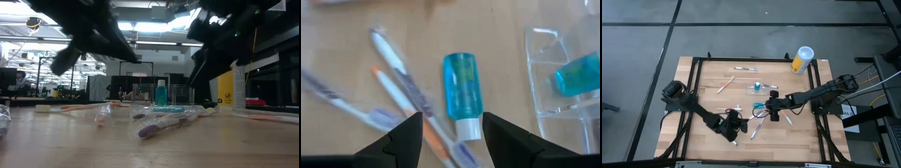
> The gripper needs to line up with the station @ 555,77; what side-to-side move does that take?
Approximately 129 mm right.
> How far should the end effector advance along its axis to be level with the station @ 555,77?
The station @ 555,77: 97 mm.
